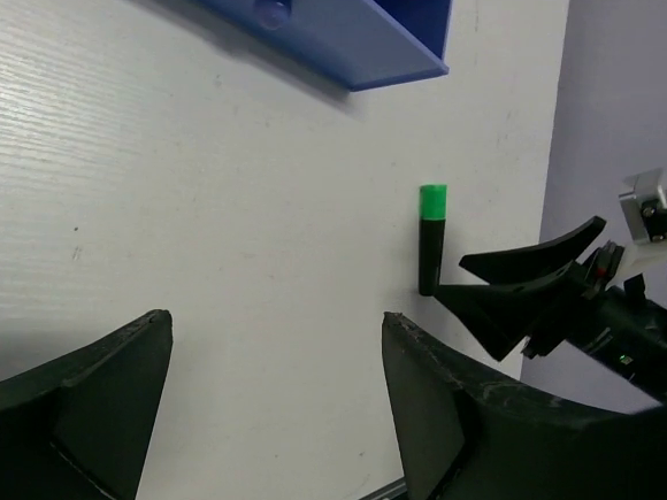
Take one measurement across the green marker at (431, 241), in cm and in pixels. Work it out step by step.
Physical size: about 10.4 cm
Endpoints: (430, 296), (433, 185)
Size in pixels = sqrt((433 - 430)^2 + (296 - 185)^2) = 111 px
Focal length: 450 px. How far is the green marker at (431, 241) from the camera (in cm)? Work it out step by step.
Distance = focal length * physical size / size in pixels = 450 * 10.4 / 111 = 42.2 cm
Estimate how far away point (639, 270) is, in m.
0.304
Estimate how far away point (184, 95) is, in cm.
24.1
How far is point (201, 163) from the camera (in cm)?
25.4
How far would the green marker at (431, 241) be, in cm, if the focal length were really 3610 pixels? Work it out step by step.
Distance = focal length * physical size / size in pixels = 3610 * 10.4 / 111 = 338.2 cm
